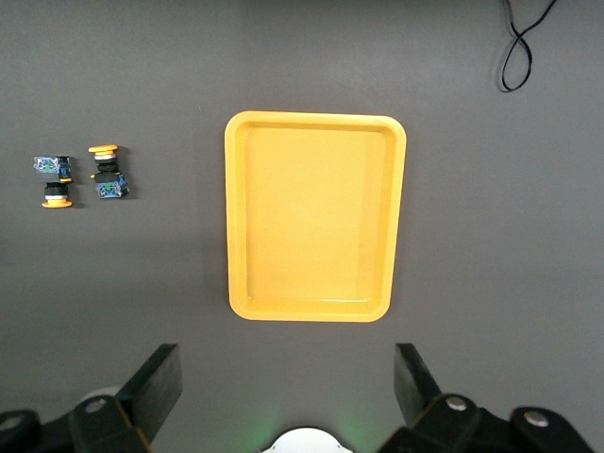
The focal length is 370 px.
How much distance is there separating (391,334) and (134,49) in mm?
617

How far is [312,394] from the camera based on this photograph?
2.259 feet

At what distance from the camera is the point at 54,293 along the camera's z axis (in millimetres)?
628

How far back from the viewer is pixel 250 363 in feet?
2.19

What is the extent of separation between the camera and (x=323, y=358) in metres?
0.67

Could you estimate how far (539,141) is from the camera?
56.4 centimetres

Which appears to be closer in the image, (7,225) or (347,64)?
(347,64)

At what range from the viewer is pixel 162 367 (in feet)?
0.44

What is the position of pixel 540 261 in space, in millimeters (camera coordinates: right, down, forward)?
(403, 58, 619)

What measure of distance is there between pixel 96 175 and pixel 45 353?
0.36 m

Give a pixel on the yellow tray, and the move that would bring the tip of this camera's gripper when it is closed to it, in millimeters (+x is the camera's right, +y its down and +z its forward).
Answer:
(316,215), offset (30, -80, 427)

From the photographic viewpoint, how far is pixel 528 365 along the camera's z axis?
67.5 cm

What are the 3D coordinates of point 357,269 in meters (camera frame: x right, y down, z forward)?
(0.089, 0.070, 0.618)

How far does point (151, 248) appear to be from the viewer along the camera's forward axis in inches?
23.92

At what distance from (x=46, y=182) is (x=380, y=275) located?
54.4cm

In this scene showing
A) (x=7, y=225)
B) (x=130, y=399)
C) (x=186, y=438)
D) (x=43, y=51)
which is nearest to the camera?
(x=130, y=399)

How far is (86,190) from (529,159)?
2.320 ft
